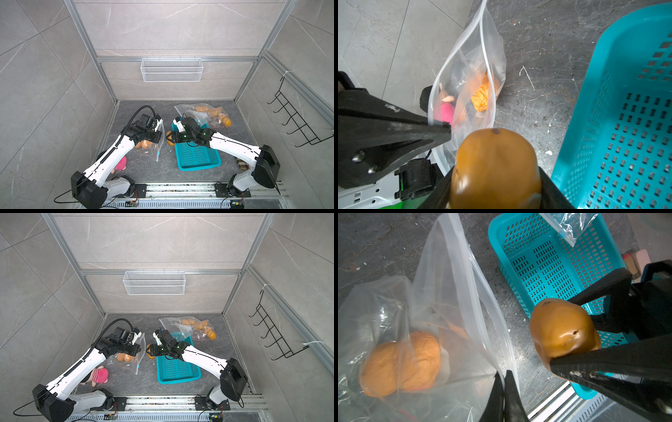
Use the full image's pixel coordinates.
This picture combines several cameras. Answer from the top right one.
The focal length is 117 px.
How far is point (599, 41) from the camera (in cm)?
12.2
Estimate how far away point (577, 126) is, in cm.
12.4
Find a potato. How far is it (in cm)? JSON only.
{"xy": [494, 168], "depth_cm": 6.5}
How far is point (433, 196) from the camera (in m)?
0.064
